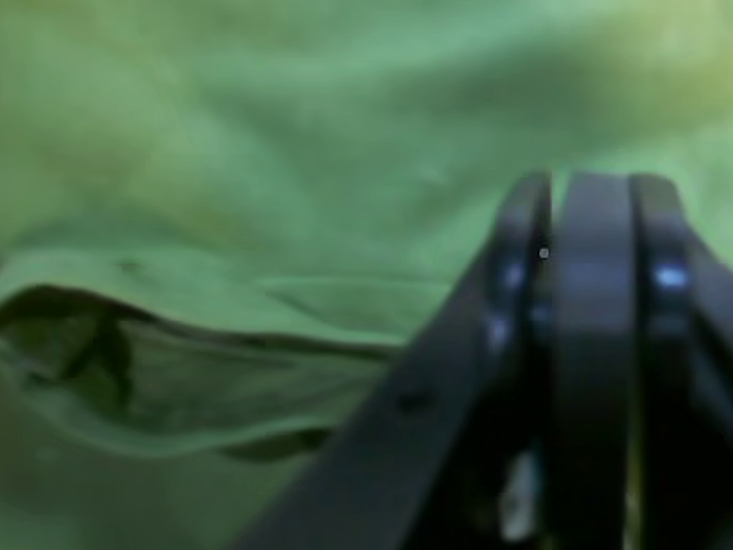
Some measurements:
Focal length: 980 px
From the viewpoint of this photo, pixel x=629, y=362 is 8.7 cm away.
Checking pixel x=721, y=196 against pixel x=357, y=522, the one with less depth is pixel x=357, y=522.
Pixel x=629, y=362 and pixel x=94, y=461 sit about 15.3 cm from each other.
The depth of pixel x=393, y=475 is 7.7 cm.
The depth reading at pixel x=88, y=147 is 20.8 cm.
